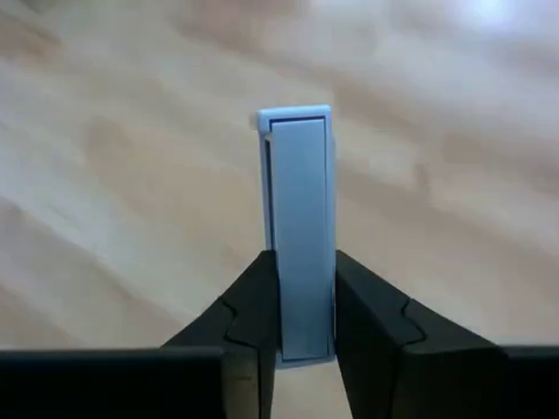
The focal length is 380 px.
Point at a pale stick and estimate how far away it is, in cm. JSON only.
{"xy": [299, 227], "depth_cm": 8.7}
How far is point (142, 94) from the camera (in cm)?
28.1
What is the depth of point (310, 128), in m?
0.084
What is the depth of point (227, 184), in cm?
24.7
